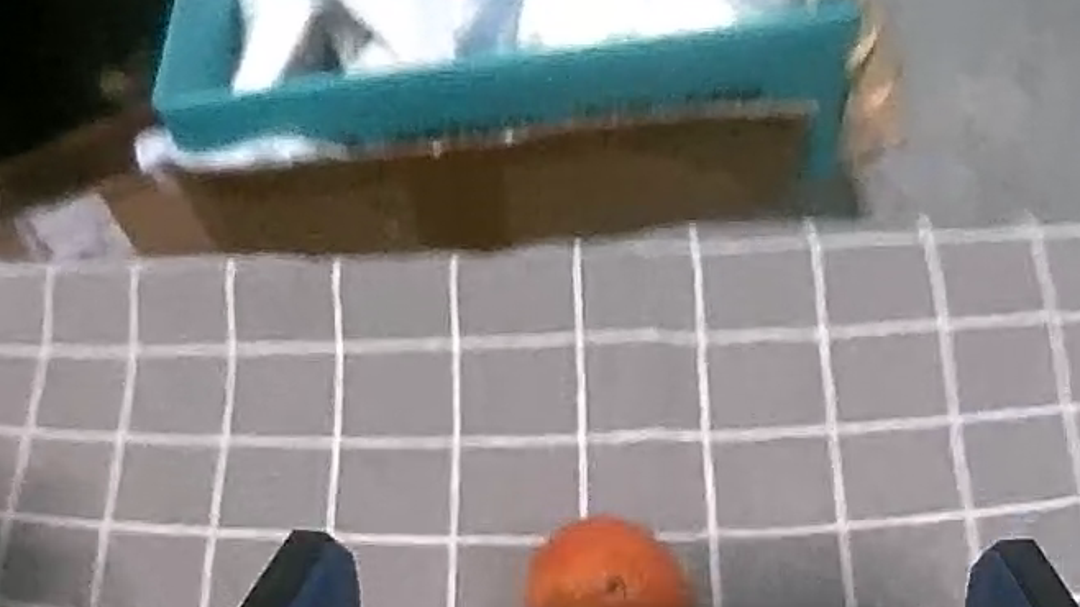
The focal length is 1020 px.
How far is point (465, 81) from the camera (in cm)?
45.5
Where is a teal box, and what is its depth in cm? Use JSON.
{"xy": [788, 51], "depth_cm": 47.1}
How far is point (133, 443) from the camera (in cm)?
31.6
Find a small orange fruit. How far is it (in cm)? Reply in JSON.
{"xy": [606, 593], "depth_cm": 25.7}
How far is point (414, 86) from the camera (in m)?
0.453
